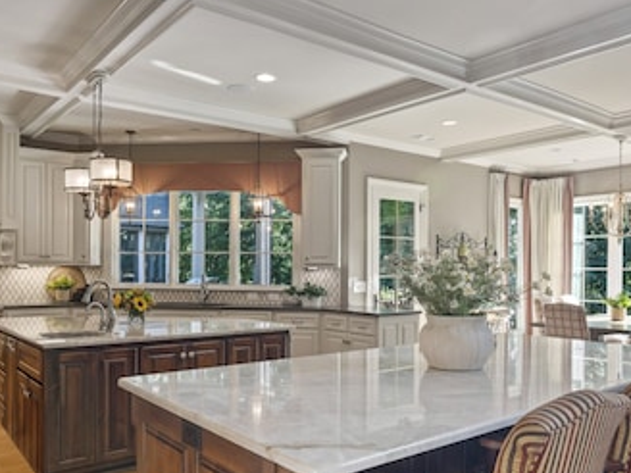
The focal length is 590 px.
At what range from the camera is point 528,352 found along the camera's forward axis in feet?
9.75

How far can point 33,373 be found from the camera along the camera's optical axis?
3534 millimetres

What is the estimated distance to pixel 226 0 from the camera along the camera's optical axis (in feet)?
10.5

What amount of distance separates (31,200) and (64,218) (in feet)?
1.24

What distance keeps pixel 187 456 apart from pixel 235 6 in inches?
93.6

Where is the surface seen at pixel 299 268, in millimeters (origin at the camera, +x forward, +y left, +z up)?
(6774, 190, -372)

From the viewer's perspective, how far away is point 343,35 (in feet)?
12.1

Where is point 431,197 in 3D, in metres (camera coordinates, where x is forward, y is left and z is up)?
(7.58, -1.48, 0.49)

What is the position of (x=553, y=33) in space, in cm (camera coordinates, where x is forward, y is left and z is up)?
(386, -151, 129)

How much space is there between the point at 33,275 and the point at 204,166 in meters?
2.32

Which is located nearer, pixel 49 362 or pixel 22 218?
pixel 49 362

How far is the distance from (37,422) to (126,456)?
570 mm

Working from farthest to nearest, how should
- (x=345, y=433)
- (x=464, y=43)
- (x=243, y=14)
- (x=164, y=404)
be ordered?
(x=464, y=43)
(x=243, y=14)
(x=164, y=404)
(x=345, y=433)

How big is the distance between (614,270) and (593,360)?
626 centimetres

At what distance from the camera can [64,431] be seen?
11.2ft

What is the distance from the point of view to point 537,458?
122cm

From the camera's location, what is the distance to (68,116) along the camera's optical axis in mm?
5998

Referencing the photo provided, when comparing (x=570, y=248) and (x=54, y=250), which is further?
(x=570, y=248)

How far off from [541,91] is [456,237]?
3028 mm

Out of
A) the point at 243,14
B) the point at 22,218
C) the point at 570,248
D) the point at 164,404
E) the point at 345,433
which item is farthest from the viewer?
the point at 570,248

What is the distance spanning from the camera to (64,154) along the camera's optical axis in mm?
6622

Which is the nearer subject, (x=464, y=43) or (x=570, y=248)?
(x=464, y=43)

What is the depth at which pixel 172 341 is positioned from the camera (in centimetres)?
378
